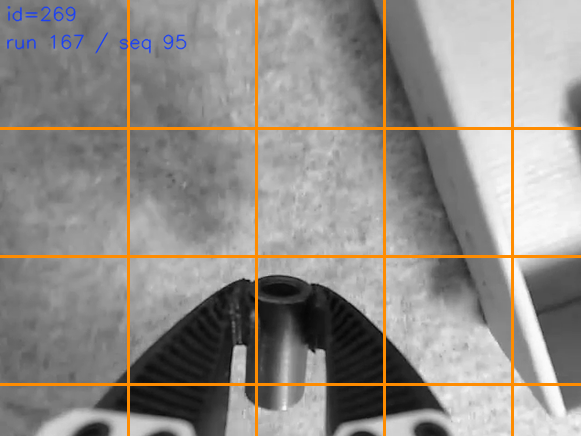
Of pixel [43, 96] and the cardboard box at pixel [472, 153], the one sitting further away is pixel [43, 96].
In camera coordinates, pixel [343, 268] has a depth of 170 mm.
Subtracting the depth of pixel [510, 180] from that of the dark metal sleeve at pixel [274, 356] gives -37 mm.
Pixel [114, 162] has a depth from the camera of 160 mm.
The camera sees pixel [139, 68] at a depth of 148 mm.
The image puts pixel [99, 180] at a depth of 163 mm.
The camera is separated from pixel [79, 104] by 154 mm.
